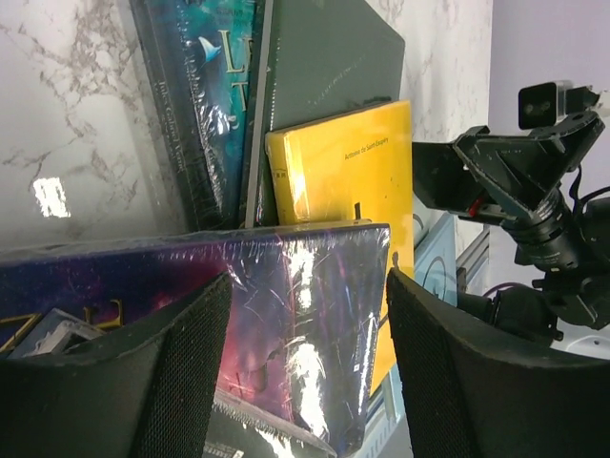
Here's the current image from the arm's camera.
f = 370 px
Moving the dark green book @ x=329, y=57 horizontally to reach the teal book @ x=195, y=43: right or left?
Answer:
left
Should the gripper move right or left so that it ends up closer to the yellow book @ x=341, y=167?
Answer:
right
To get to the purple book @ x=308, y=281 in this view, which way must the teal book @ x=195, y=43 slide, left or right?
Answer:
right
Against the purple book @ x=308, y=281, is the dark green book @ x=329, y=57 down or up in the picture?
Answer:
up
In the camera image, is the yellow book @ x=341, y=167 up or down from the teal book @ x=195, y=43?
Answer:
down
